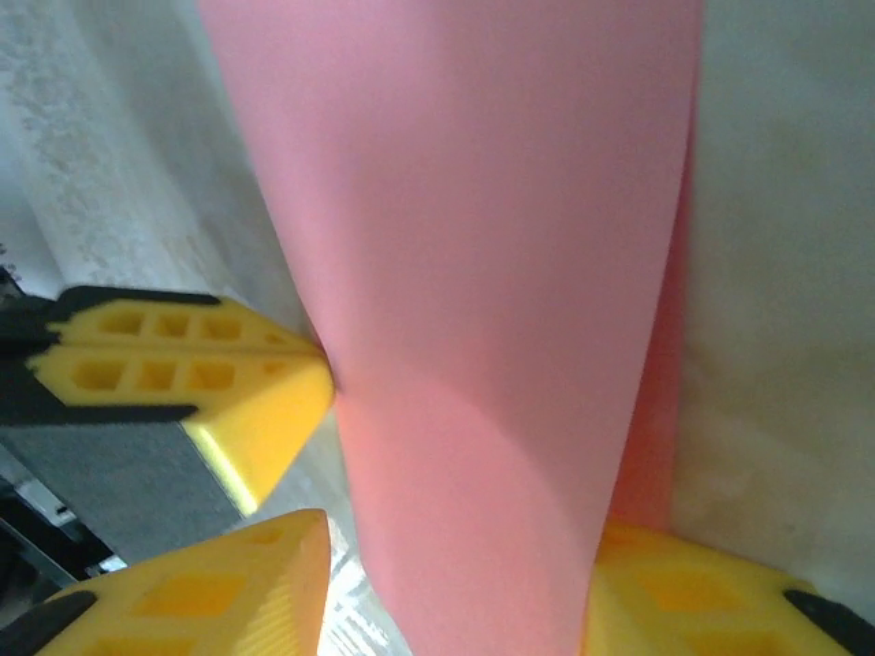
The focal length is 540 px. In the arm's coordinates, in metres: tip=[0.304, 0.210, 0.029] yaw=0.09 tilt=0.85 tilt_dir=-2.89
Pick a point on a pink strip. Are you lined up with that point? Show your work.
Pink strip: pixel (469, 163)
Where the gripper would land if lowered straight down: (502, 489)
Gap right in the picture ≈ -0.013 m
Gap up in the picture ≈ 0.058 m
Picture right, in the arm's axes = (cos(yaw), sin(yaw)) = (cos(0.09), sin(0.09)) = (0.996, 0.090)
Picture up, in the arm's axes = (-sin(yaw), cos(yaw)) = (-0.090, 0.996)
Move = gap right × picture right + gap up × picture up = -0.013 × (0.996, 0.090) + 0.058 × (-0.090, 0.996) = (-0.018, 0.057) m
New position = tip + move = (0.304, 0.210) + (-0.018, 0.057) = (0.286, 0.267) m
Distance to move = √((-0.018)² + 0.057²) = 0.060 m
Lined up (within 0.02 m)? 0.060 ≥ 0.02, so no
